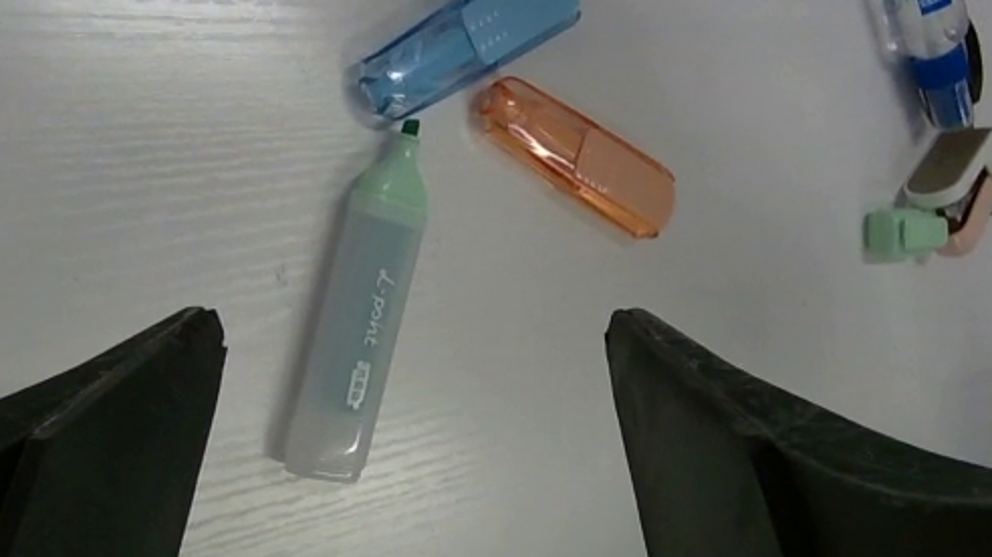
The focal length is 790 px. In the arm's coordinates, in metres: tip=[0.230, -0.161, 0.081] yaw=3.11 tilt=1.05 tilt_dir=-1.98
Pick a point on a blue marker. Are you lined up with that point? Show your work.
Blue marker: at (515, 9)
Where the gripper would land, going straight down: (272, 308)
Error right in the picture ≈ 0.070 m
Error up in the picture ≈ 0.089 m
Picture right, in the arm's axes = (cos(yaw), sin(yaw)) = (cos(3.11), sin(3.11)) = (-1.000, 0.032)
Picture up, in the arm's axes = (-sin(yaw), cos(yaw)) = (-0.032, -1.000)
Move = error right × picture right + error up × picture up = 0.070 × (-1.000, 0.032) + 0.089 × (-0.032, -1.000) = (-0.073, -0.087) m
Target = tip + move = (0.230, -0.161) + (-0.073, -0.087) = (0.157, -0.248) m
Distance to move = √((-0.073)² + (-0.087)²) = 0.114 m
Lined up (within 0.02 m)? 0.114 ≥ 0.02, so no
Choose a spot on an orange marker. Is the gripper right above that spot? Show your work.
Orange marker: at (569, 150)
Where the gripper would land, going straight down: (272, 308)
Error right in the picture ≈ 0.095 m
Error up in the picture ≈ 0.048 m
Picture right, in the arm's axes = (cos(yaw), sin(yaw)) = (cos(3.11), sin(3.11)) = (-1.000, 0.032)
Picture up, in the arm's axes = (-sin(yaw), cos(yaw)) = (-0.032, -1.000)
Move = error right × picture right + error up × picture up = 0.095 × (-1.000, 0.032) + 0.048 × (-0.032, -1.000) = (-0.097, -0.045) m
Target = tip + move = (0.230, -0.161) + (-0.097, -0.045) = (0.133, -0.206) m
Distance to move = √((-0.097)² + (-0.045)²) = 0.107 m
Lined up (within 0.02 m)? 0.107 ≥ 0.02, so no
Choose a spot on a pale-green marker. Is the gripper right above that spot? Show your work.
Pale-green marker: at (341, 392)
Where the gripper would land, going straight down: (272, 308)
Error right in the picture ≈ 0.017 m
Error up in the picture ≈ -0.023 m
Picture right, in the arm's axes = (cos(yaw), sin(yaw)) = (cos(3.11), sin(3.11)) = (-1.000, 0.032)
Picture up, in the arm's axes = (-sin(yaw), cos(yaw)) = (-0.032, -1.000)
Move = error right × picture right + error up × picture up = 0.017 × (-1.000, 0.032) + (-0.023) × (-0.032, -1.000) = (-0.016, 0.024) m
Target = tip + move = (0.230, -0.161) + (-0.016, 0.024) = (0.214, -0.137) m
Distance to move = √((-0.016)² + 0.024²) = 0.029 m
Lined up (within 0.02 m)? 0.029 ≥ 0.02, so no
